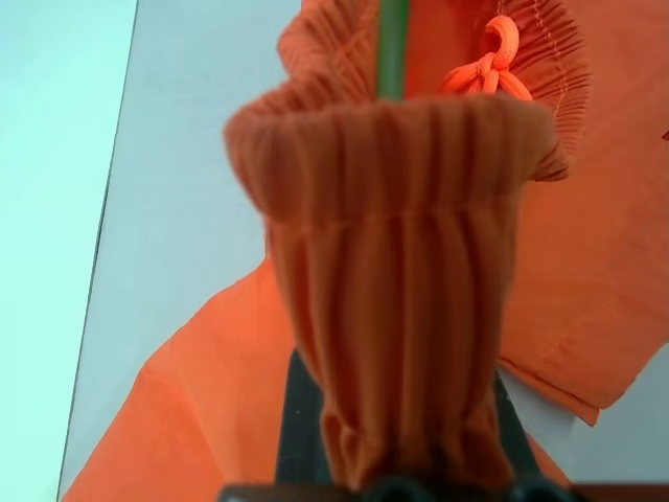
In this picture, how far from the camera is the spot at pixel (601, 299)? Give it in millimeters.
approx. 142 millimetres
distance the spot at pixel (570, 88) and the spot at pixel (601, 299)
Give it in millimeters.
approx. 73 millimetres
From the camera's point of view, is the spot at pixel (301, 302) more than 100 millimetres away?
no
I'd like to know the distance between the spot at pixel (301, 302) and the spot at pixel (299, 177). Give it in millimeters.
approx. 21 millimetres
